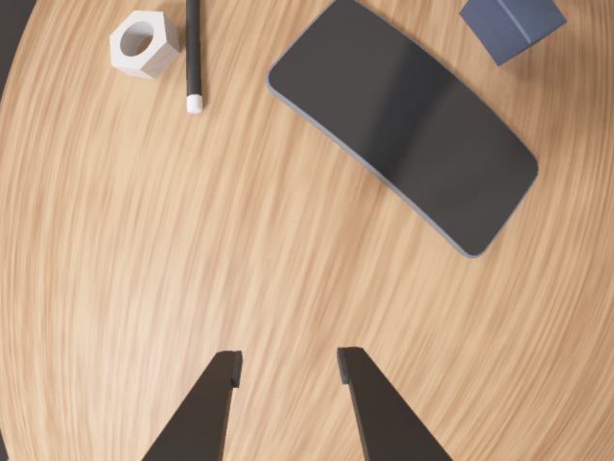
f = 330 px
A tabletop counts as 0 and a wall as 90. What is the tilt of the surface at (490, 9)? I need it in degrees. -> 90
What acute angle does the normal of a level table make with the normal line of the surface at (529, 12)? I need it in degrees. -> 0
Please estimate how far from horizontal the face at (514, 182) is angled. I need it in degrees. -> 0
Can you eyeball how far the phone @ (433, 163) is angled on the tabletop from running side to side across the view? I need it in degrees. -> 40
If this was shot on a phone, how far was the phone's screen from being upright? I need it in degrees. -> 83
